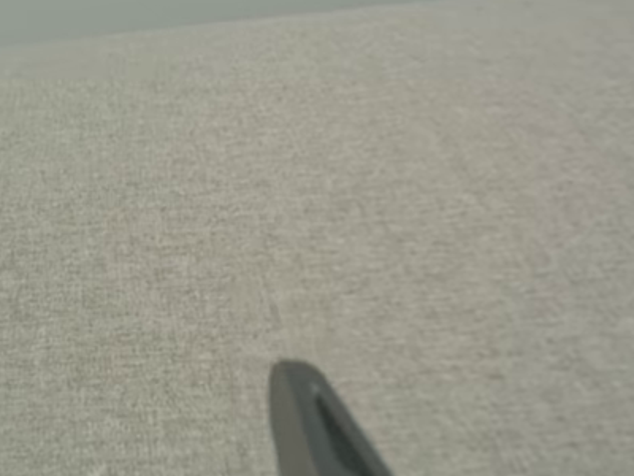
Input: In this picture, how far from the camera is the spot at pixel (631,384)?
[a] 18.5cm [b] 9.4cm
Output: a
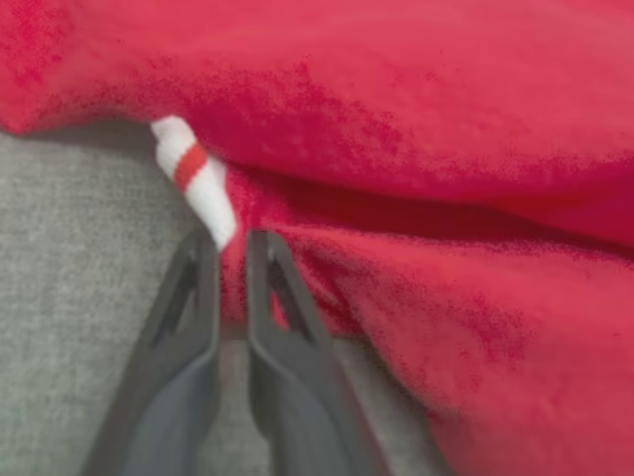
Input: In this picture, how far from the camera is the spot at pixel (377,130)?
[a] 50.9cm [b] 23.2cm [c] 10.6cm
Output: c
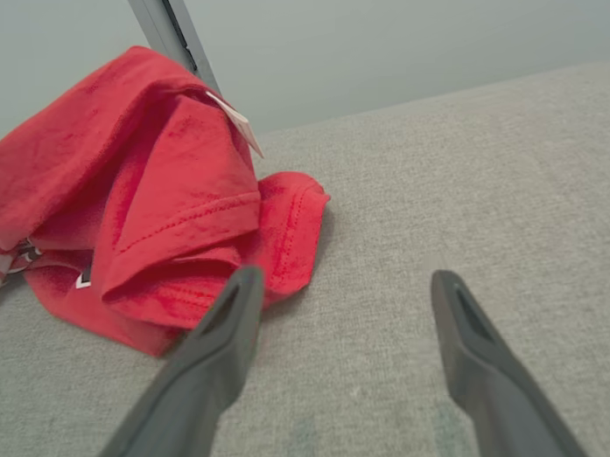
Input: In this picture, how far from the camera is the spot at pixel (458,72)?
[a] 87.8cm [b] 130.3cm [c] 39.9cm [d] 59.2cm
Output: d
